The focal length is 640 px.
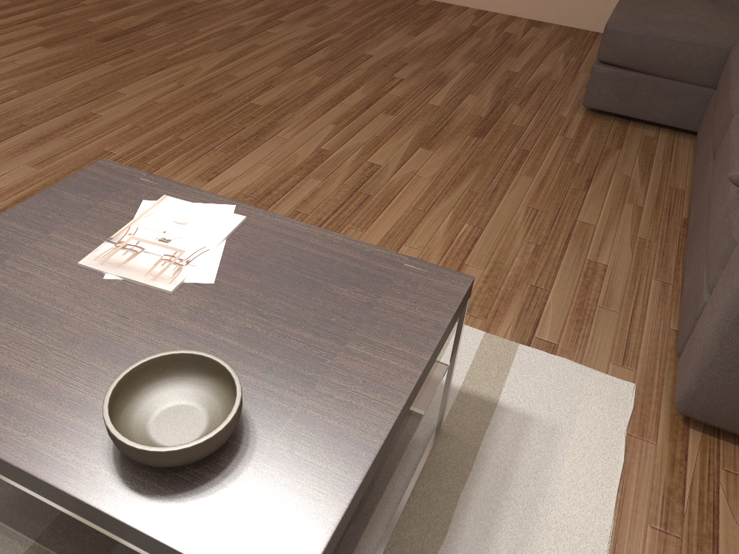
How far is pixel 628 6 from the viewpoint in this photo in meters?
3.70

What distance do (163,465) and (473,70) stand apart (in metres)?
3.82

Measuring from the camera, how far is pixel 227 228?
5.16 feet

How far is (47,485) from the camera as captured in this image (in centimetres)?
100

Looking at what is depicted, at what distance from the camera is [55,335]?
4.10ft

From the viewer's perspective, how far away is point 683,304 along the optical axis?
225 centimetres

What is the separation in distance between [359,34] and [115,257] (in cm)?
371

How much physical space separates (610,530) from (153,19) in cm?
447

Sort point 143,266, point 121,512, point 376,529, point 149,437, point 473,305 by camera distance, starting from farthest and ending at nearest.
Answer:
point 473,305, point 376,529, point 143,266, point 149,437, point 121,512

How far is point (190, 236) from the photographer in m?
1.53

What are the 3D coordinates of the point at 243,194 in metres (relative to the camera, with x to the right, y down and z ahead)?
(-0.55, -0.36, 2.80)

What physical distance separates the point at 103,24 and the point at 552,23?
350cm

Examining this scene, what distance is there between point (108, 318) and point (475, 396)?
1102 millimetres

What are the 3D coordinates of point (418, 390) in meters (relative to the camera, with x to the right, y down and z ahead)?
(0.10, 0.22, 1.26)

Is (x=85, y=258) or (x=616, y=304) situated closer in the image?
(x=85, y=258)

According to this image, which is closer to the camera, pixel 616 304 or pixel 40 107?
pixel 616 304

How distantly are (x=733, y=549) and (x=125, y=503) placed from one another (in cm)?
148

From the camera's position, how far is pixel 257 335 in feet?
4.24

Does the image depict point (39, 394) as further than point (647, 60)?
No

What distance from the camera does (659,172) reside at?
3.27 metres

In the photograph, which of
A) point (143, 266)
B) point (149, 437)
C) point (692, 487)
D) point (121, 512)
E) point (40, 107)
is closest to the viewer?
point (121, 512)

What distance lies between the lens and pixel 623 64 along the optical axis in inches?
140

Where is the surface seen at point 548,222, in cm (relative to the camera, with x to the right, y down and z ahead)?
(78, -24, 280)
